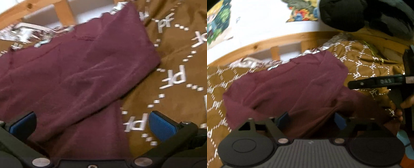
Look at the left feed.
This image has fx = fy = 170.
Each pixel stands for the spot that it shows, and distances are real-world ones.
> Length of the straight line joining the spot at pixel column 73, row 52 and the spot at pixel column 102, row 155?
0.211 meters
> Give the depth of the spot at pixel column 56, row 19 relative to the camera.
0.563 meters
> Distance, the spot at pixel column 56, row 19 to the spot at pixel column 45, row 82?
0.332 meters
